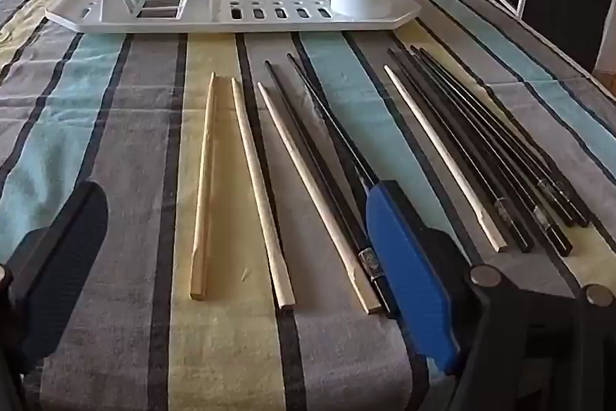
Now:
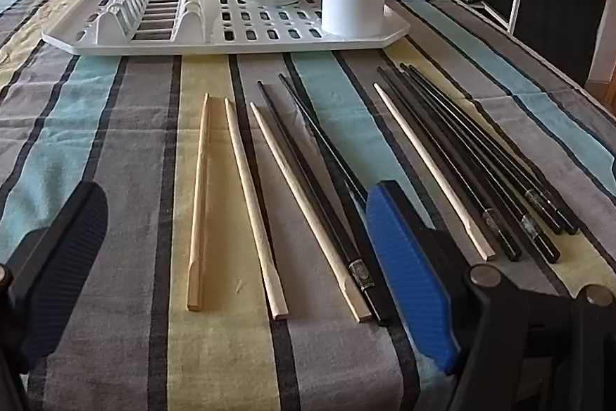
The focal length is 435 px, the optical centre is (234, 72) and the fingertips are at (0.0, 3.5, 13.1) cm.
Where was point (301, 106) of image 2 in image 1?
[310, 87]
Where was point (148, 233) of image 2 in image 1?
[151, 218]
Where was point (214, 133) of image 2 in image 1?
[220, 113]
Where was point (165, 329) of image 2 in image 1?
[167, 319]
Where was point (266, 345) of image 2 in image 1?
[271, 336]
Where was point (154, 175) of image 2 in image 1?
[158, 156]
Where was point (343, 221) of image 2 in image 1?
[353, 207]
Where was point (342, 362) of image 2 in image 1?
[350, 355]
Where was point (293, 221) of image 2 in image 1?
[301, 206]
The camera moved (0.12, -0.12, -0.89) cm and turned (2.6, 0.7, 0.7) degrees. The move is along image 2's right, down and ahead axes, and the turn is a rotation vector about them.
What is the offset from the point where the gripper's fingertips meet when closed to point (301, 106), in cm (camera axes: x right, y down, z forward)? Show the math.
Match in image 1: (310, 87)
Lens distortion: small
Without the rotation = (310, 87) rotated by (-2.6, -0.7, -0.7) degrees = (305, 106)
Shift in x = 305 - 301 = 4 px, too small to triangulate
Estimated depth ≈ 32.8 cm
Right of the camera ≈ 5.2 cm
Down from the camera ≈ 2.6 cm
From the fingertips = (right, down, depth) - fingertips = (5.2, 2.6, 32.8) - (0.0, 3.5, 13.1) = (5.2, -0.9, 19.7) cm
Between the fingers? no
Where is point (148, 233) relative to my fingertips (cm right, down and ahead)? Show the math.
Match in image 1: (151, 218)
Lens distortion: small
Without the rotation = (151, 218) rotated by (-2.6, -0.7, -0.7) degrees = (146, 242)
Shift in y = 242 - 233 = 9 px, too small to triangulate
Estimated depth ≈ 21.3 cm
Right of the camera ≈ -4.4 cm
Down from the camera ≈ 8.4 cm
From the fingertips = (right, down, depth) - fingertips = (-4.4, 8.4, 21.3) - (0.0, 3.5, 13.1) = (-4.4, 4.9, 8.2) cm
Between the fingers? no
